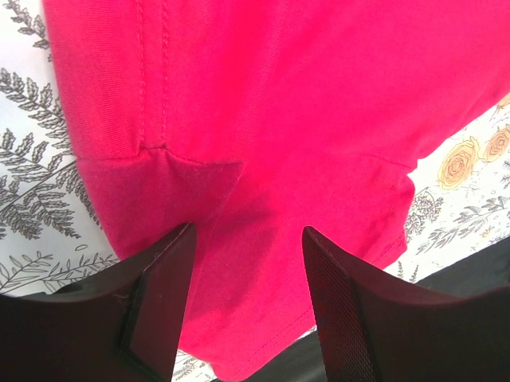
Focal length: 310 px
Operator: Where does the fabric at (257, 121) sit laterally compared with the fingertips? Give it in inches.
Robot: right by 0.2 inches
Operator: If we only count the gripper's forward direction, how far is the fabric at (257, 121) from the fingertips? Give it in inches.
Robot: about 1.2 inches
